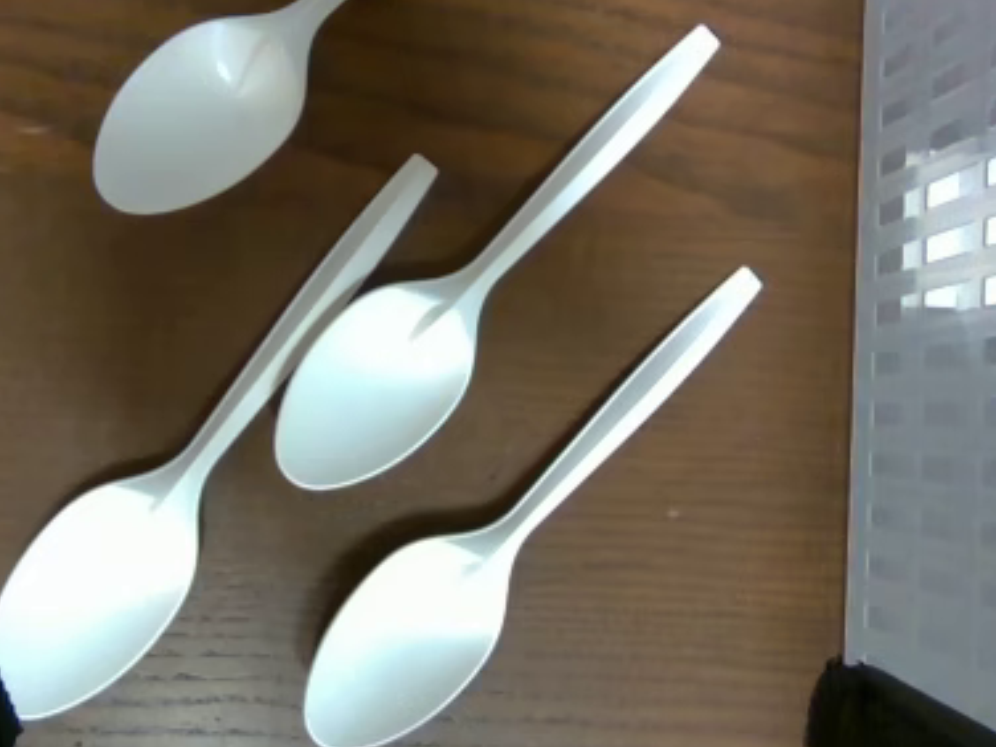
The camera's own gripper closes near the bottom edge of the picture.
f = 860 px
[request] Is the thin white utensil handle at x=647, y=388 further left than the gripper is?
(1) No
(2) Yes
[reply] 1
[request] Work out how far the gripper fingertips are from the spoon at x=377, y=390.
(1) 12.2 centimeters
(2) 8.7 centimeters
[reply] 1
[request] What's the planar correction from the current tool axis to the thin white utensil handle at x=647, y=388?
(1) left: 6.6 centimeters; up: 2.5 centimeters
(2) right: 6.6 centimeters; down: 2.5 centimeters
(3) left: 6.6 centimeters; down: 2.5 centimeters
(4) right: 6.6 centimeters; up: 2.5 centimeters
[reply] 2
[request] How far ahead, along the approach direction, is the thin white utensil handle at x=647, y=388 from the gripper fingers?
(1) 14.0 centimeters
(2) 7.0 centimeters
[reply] 1
